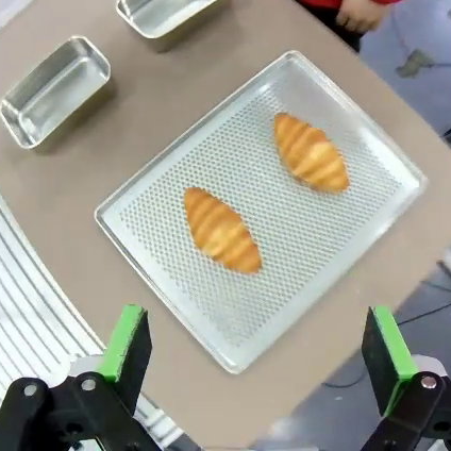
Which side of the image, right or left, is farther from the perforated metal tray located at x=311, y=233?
Left
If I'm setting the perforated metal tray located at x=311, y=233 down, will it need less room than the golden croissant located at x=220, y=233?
No
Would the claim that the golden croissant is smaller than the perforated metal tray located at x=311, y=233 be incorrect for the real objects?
No
